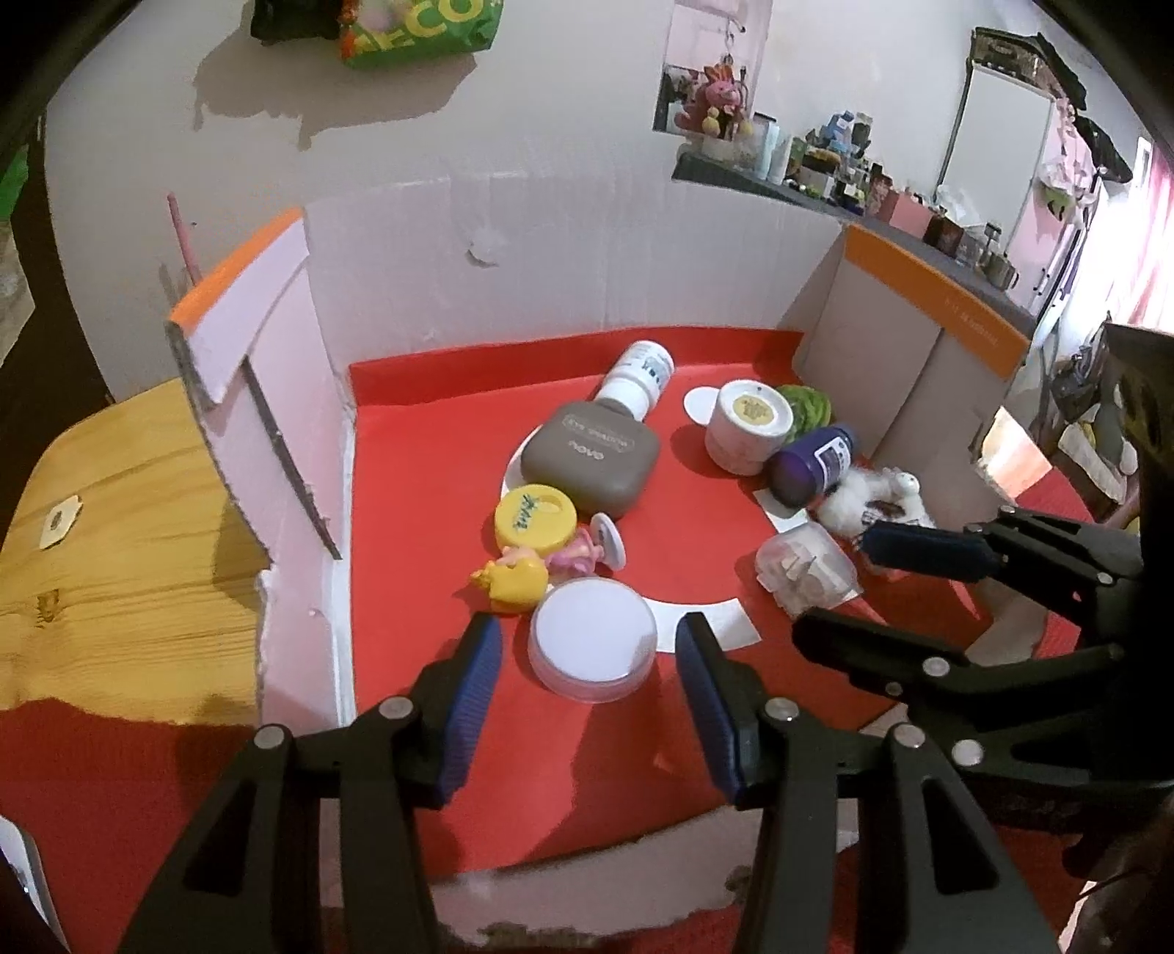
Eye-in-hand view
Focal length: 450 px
Input: If the picture were flipped upside down, would the round white-lidded jar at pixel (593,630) be below the white bottle at pixel (633,385)?
A. no B. yes
Output: A
Input: Suppose a person claims the white bottle at pixel (633,385) is closer to the lens than the round white-lidded jar. Is that person right or wrong?
A. right B. wrong
Output: B
